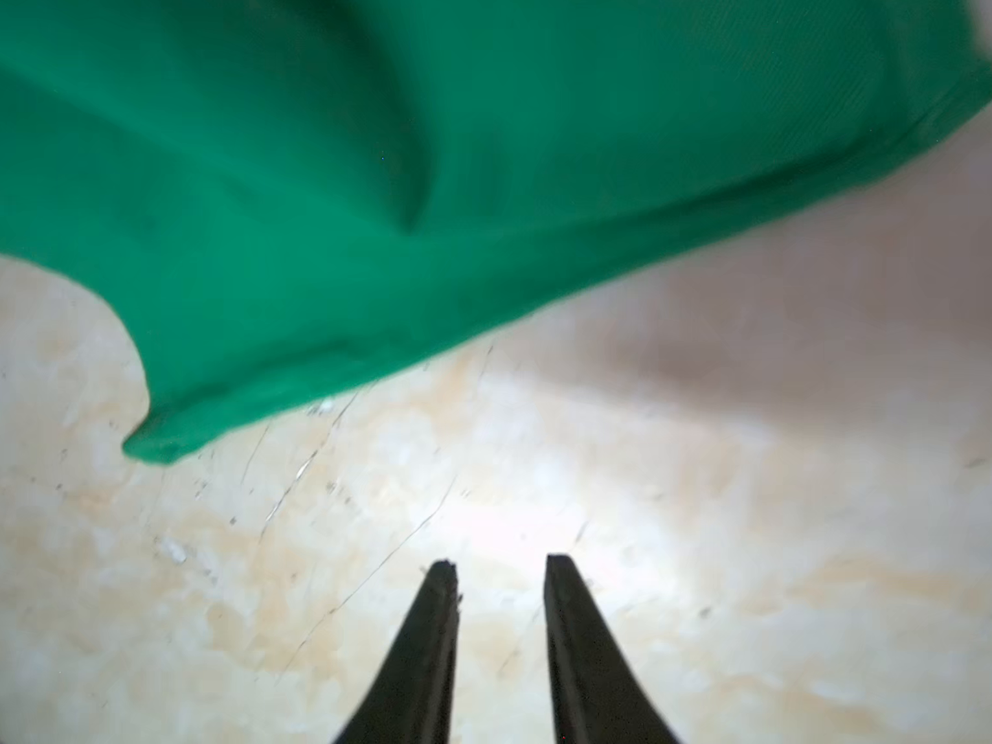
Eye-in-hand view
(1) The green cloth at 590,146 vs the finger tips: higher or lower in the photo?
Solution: Higher.
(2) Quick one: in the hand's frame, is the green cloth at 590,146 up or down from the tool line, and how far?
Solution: Up 7.7 cm.
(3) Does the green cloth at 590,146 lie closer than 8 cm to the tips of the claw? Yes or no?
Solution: No.
